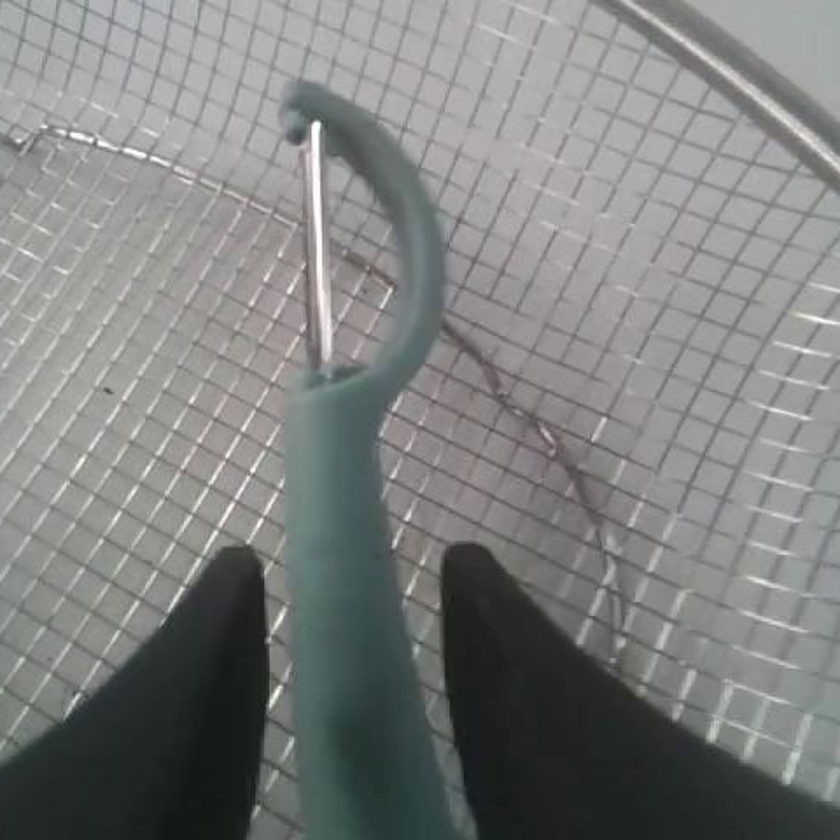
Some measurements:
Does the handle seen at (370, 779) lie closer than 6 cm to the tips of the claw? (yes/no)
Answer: yes
